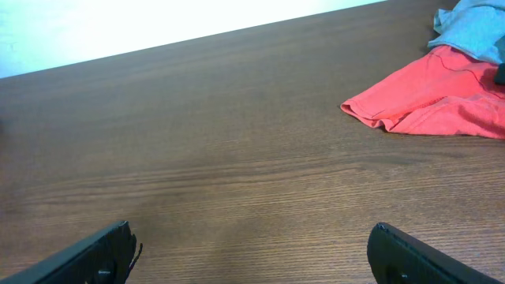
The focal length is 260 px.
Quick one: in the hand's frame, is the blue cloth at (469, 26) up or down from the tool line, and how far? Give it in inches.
Up: 2.8 inches.
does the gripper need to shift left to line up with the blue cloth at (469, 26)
nope
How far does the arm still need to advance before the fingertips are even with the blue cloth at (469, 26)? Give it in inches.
Approx. 12.3 inches.
